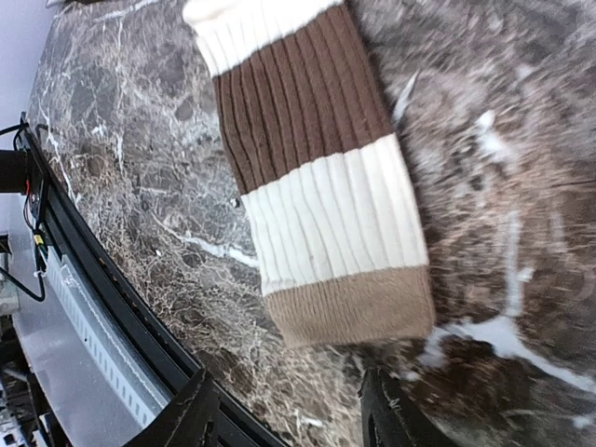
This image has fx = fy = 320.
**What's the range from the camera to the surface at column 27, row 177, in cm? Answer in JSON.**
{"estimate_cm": 34.2}

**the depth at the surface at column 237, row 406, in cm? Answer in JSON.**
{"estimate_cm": 16.0}

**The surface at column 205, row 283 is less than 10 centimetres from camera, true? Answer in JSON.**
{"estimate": false}

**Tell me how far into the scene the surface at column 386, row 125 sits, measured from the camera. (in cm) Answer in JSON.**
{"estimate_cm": 10.7}

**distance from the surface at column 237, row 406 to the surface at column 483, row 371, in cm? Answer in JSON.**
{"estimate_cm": 13.0}

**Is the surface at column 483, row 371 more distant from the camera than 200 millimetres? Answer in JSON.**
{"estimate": false}

